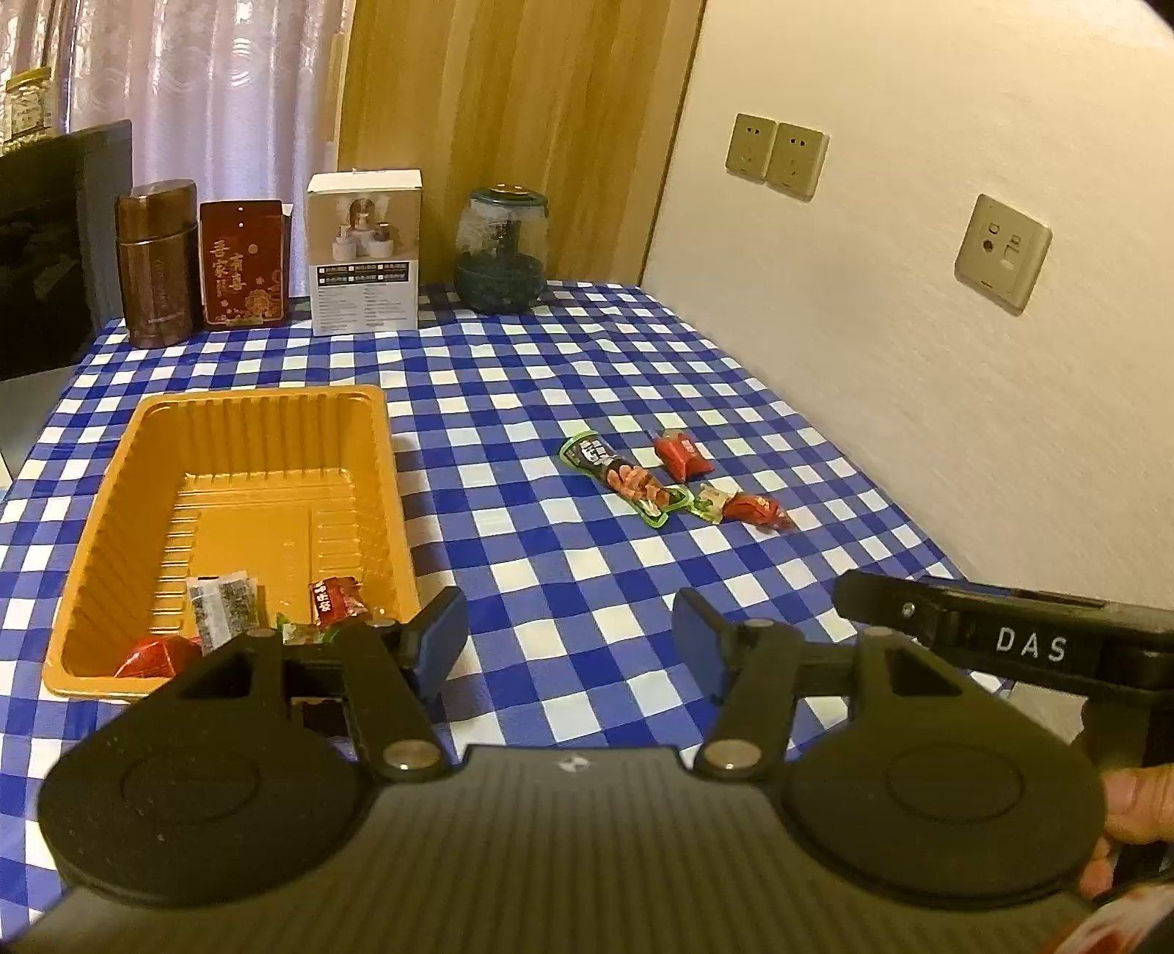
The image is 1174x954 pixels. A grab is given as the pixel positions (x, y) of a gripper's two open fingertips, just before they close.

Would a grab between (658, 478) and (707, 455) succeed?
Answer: Yes

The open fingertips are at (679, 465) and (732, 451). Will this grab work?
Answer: No

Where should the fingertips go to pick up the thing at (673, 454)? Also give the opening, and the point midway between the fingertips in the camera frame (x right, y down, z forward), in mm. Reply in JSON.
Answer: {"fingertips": [[642, 450], [713, 475]], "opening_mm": 71, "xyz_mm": [100, -2, 505]}

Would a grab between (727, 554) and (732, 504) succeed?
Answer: No

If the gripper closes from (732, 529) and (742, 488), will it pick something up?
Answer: Yes

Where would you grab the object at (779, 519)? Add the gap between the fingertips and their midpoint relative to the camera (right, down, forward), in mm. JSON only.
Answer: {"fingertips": [[739, 532], [742, 487]], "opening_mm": 66, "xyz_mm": [151, 39, 468]}

